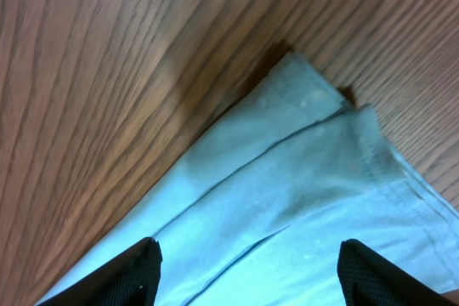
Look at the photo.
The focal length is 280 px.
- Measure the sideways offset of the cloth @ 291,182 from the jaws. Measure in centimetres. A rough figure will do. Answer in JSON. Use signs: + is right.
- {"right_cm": 3}
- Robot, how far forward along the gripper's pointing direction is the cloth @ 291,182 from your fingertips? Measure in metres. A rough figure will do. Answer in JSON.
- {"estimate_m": 0.08}
